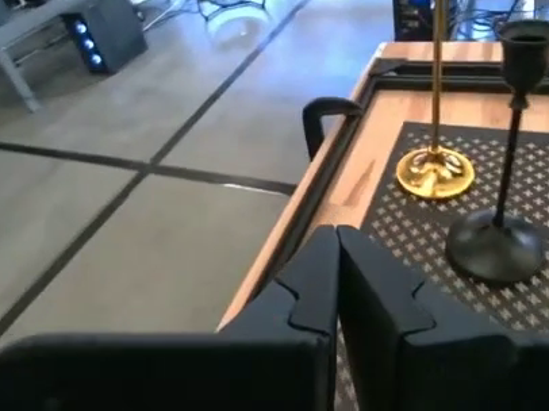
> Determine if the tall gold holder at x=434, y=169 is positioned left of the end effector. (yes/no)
No.
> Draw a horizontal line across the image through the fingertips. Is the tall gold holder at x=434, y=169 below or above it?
Above.
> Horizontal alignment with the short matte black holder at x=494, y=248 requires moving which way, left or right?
Right.
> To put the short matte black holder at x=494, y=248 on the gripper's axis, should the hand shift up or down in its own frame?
Down.
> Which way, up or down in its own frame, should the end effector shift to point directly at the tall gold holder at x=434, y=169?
Down.
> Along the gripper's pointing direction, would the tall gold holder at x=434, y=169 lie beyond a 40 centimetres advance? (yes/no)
No.
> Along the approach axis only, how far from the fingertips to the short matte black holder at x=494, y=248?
19.2 centimetres.
